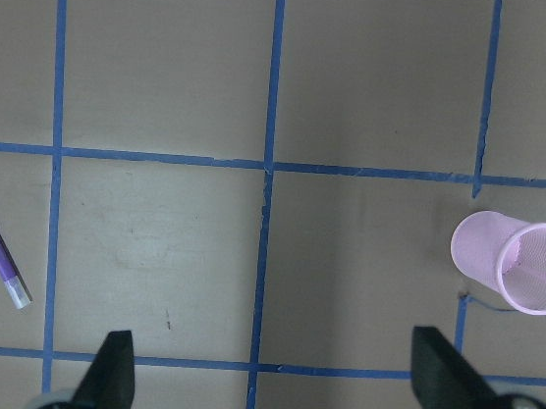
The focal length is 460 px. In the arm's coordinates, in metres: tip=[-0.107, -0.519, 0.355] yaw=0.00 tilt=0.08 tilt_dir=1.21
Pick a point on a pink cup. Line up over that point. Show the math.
Pink cup: at (499, 249)
Where the gripper would land: (239, 214)
Offset right in the image: about 0.245 m
Offset up in the image: about -0.029 m
Image right, in the arm's axes = (cos(yaw), sin(yaw)) = (cos(0.00), sin(0.00)) = (1.000, 0.000)
Image up, in the arm's axes = (-sin(yaw), cos(yaw)) = (0.000, 1.000)
Move = offset right * image right + offset up * image up = 0.245 * (1.000, 0.000) + (-0.029) * (0.000, 1.000) = (0.245, -0.029) m
New position = tip + move = (-0.107, -0.519) + (0.245, -0.029) = (0.138, -0.548) m
Length of the move = sqrt(0.245^2 + (-0.029)^2) = 0.247 m
Lined up already (within 0.02 m)? 0.247 >= 0.02, so no
